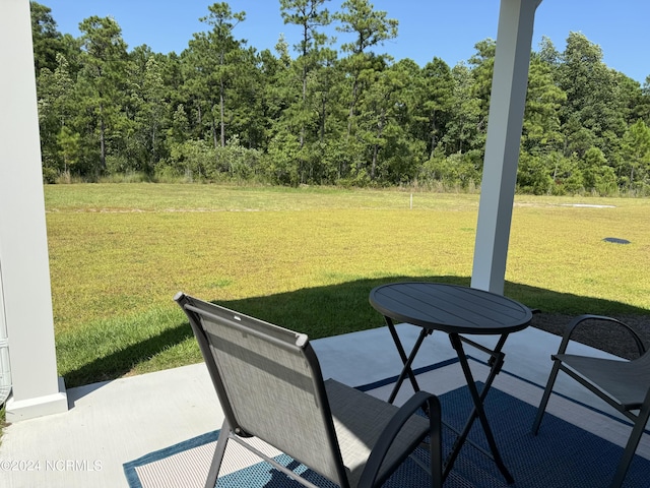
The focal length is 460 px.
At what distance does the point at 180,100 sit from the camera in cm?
1444

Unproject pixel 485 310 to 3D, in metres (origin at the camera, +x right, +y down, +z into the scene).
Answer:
(0.56, 0.23, 1.59)

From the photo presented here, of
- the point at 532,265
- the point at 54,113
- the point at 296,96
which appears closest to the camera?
the point at 532,265

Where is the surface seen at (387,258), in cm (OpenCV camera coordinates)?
(88, 21, 640)

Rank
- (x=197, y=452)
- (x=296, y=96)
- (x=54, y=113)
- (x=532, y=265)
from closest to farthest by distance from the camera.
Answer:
1. (x=197, y=452)
2. (x=532, y=265)
3. (x=54, y=113)
4. (x=296, y=96)

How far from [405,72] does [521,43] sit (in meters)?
15.2

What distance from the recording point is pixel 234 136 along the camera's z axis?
47.6 ft

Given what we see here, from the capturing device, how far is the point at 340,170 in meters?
15.4

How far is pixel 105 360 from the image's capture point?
7.88 feet

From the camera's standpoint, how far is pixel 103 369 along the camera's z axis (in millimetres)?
2279

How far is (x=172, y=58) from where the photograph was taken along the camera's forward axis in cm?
1456

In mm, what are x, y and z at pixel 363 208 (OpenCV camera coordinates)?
(971, -893, 11602)

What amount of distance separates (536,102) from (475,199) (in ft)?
23.3

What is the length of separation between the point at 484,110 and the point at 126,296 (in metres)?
17.2

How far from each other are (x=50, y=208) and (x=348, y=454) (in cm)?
949

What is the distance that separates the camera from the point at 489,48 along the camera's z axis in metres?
18.1

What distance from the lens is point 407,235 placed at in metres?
8.38

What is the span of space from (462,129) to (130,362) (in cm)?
1803

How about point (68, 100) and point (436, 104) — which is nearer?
point (68, 100)

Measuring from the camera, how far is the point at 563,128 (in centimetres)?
1856

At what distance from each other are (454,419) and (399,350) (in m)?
0.42

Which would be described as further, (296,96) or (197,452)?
(296,96)

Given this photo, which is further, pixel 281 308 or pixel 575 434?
pixel 281 308
